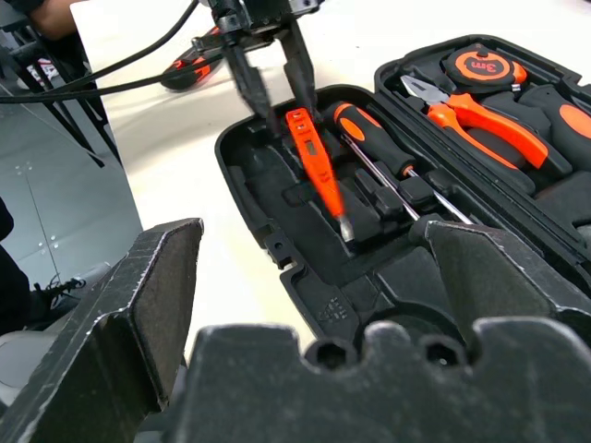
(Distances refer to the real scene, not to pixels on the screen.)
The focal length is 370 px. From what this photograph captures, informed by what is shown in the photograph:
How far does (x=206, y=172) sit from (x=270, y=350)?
0.265 m

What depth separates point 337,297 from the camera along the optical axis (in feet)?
0.662

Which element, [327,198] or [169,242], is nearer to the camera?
[169,242]

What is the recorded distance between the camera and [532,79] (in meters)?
0.306

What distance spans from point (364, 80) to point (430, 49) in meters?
0.064

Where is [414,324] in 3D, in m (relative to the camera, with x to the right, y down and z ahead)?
(0.064, 0.056, 0.195)

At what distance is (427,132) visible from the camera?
0.270m

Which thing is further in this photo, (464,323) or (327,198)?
(327,198)

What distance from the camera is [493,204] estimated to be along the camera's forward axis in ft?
0.746

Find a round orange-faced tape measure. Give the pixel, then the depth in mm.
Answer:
[484,67], 310 mm

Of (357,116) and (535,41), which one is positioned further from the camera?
(535,41)

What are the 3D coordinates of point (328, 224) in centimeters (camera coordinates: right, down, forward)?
(2.4, 0.4, 25.0)

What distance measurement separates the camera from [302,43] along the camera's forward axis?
10.72 inches

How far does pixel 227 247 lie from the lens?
252 millimetres

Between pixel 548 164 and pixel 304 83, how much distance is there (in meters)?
0.180

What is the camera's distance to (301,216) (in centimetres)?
25.7

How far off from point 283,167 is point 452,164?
0.120m

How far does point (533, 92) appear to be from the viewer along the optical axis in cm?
28.8
